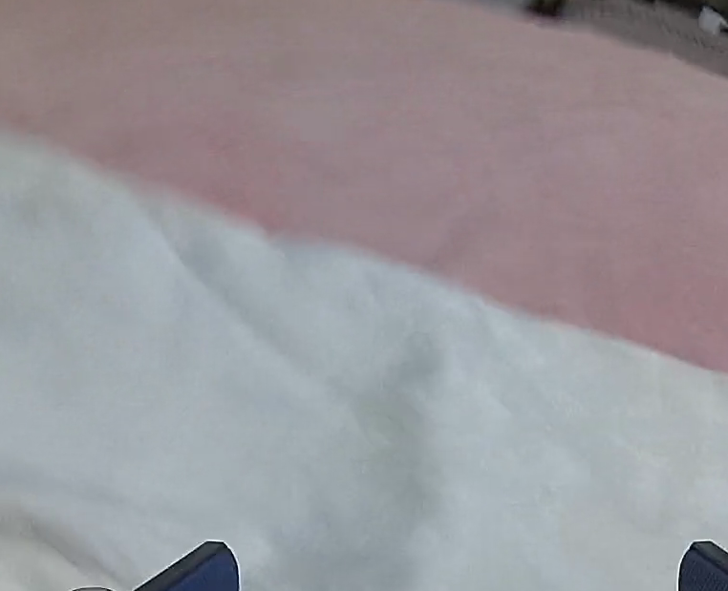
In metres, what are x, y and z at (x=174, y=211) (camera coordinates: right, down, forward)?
(-0.071, -0.032, 0.256)

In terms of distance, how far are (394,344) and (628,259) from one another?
0.369ft

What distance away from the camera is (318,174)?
288 mm

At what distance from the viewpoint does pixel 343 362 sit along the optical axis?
0.678 ft

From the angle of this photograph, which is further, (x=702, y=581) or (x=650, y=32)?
(x=650, y=32)

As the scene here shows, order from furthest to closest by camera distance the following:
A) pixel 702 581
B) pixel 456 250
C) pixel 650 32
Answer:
1. pixel 650 32
2. pixel 456 250
3. pixel 702 581

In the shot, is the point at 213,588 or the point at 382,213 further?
the point at 382,213

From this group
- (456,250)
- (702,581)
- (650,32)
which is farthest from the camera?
(650,32)

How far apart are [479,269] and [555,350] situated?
4.3cm

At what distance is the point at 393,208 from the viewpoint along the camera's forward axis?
27.2 centimetres

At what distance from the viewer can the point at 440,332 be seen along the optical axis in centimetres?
21.6

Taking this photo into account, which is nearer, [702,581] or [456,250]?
[702,581]

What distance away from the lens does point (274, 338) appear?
0.695ft

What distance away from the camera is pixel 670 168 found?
343mm

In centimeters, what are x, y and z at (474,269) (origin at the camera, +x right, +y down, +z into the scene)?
(3.8, -0.9, 24.4)

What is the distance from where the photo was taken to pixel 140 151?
0.297 meters

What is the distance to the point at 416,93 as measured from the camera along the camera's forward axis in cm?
37.7

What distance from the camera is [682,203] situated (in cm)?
31.2

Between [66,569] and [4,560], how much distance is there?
0.058ft

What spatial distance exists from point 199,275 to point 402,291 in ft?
0.220

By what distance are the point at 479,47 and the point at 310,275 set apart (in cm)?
30.3

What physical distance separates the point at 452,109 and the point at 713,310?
179 millimetres

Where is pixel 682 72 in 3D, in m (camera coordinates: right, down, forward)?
(0.248, -0.188, 0.510)
